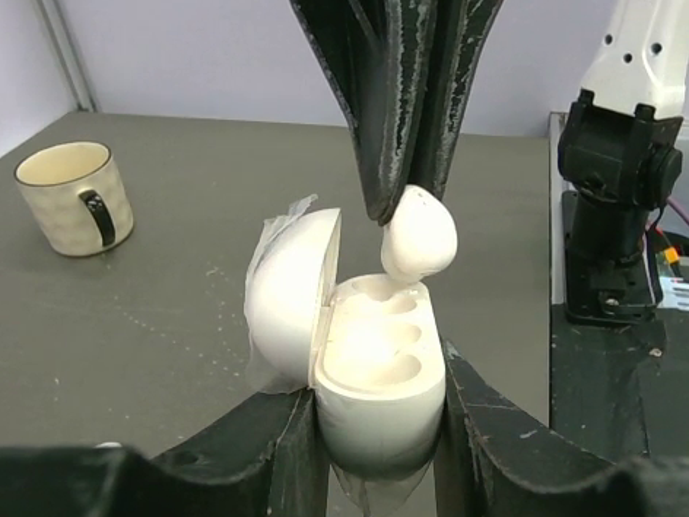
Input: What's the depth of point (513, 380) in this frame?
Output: 41.9 centimetres
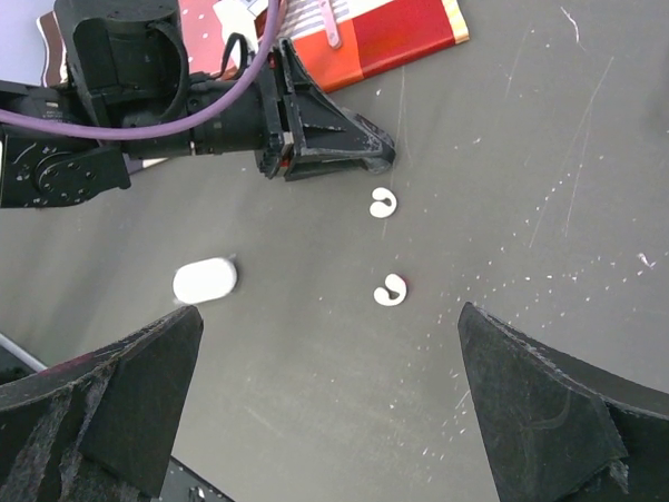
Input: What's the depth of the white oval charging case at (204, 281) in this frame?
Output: 42.2 centimetres
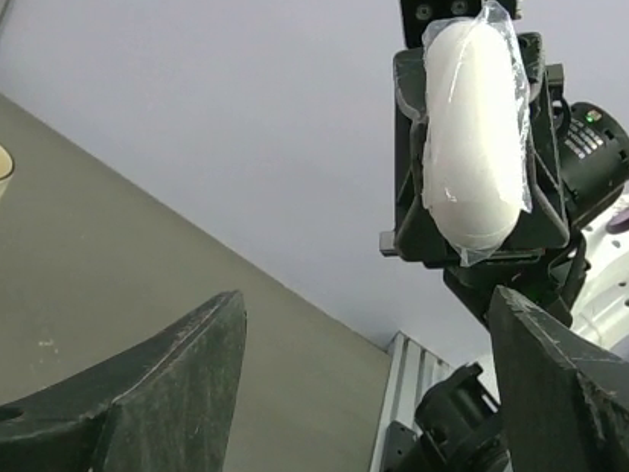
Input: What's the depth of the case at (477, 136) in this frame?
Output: 14.8 centimetres
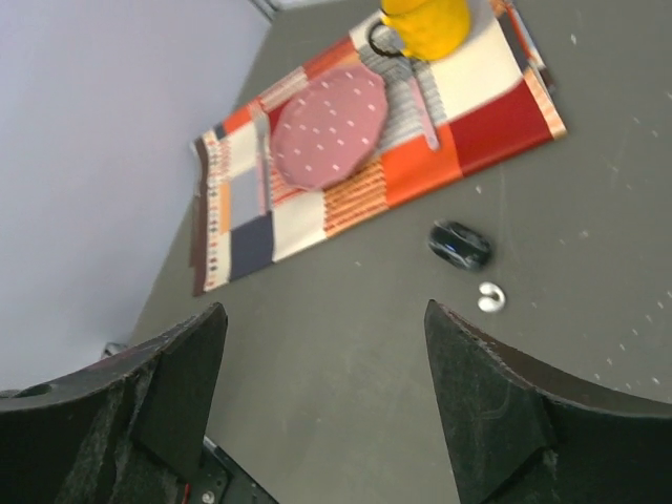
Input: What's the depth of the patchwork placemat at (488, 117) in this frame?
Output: 45.1 centimetres
